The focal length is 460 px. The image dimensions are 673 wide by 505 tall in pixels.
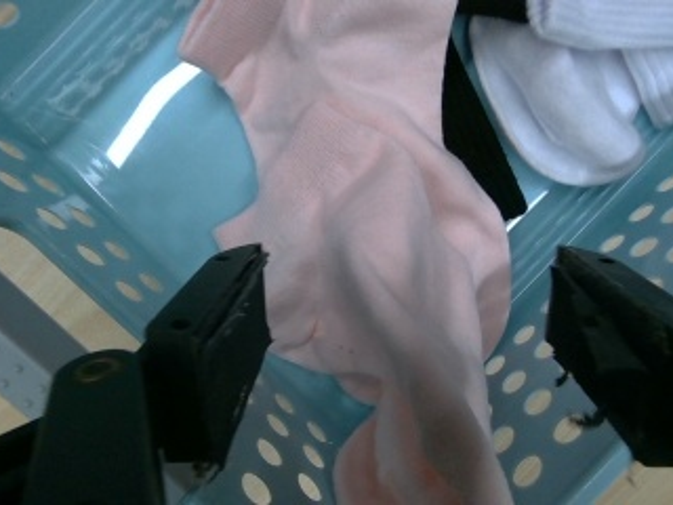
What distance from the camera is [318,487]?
0.136 meters

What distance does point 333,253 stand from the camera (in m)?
0.149

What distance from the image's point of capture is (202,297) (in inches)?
3.15

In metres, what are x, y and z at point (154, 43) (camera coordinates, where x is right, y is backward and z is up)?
(-0.066, -0.170, 0.076)

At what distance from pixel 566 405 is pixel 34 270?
18.7cm

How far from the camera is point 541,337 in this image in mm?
147

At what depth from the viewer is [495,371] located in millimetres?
153

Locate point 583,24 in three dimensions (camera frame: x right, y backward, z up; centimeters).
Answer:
(8.1, -14.3, 7.5)

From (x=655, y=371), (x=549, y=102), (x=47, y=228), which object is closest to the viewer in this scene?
(x=655, y=371)

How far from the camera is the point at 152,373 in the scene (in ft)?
0.229

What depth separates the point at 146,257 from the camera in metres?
0.167

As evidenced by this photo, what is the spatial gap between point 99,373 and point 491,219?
13.1cm

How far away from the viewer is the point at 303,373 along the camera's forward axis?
6.92 inches

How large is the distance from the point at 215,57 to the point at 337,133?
0.156 feet

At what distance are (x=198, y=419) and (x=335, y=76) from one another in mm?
115

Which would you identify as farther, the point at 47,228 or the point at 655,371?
the point at 47,228

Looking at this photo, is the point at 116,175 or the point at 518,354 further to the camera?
the point at 116,175

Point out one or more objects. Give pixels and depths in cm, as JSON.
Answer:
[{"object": "white sock", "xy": [575, 85], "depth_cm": 15.0}, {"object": "pink sock", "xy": [375, 243], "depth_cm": 13.7}]
